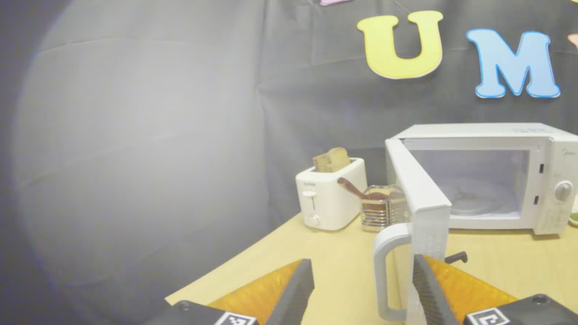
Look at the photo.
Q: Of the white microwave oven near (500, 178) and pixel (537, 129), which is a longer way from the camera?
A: white microwave oven near (500, 178)
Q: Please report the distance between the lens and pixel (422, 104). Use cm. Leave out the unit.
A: 75.4
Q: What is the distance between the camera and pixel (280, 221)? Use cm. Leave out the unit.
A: 117.0
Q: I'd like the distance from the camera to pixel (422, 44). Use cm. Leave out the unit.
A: 68.8
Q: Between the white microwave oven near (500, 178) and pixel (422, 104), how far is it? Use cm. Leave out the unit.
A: 43.4
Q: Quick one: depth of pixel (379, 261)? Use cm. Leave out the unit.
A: 19.4
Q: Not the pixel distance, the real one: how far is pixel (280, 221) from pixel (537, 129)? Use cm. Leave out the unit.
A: 114.8
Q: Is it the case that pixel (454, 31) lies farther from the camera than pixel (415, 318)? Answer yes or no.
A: yes
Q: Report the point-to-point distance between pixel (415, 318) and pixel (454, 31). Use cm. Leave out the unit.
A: 101.3
